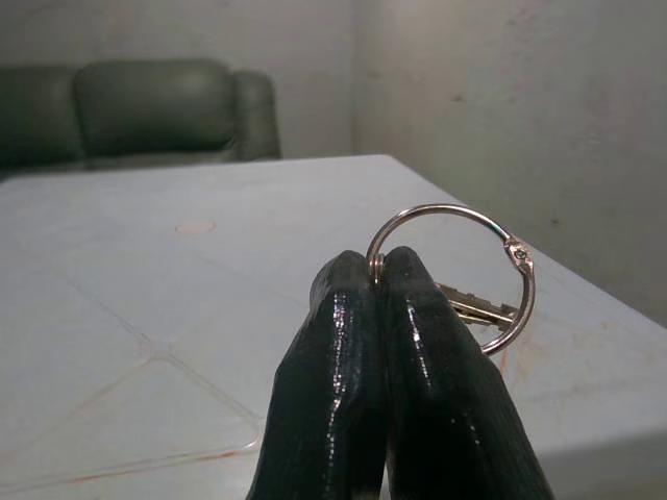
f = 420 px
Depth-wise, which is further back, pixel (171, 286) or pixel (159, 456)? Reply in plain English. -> My answer is pixel (171, 286).
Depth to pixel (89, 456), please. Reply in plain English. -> Maybe 22 centimeters.
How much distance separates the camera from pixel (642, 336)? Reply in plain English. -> Approximately 31 centimeters.
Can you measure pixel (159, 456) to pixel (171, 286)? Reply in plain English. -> Best guess: 20 centimeters.
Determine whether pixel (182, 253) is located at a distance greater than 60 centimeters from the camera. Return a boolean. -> false
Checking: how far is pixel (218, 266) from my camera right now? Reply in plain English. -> I'd estimate 43 centimeters.
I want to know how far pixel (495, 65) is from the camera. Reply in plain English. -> Depth: 86 centimeters.
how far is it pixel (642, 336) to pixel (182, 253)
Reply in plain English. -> It comes to 42 centimeters.
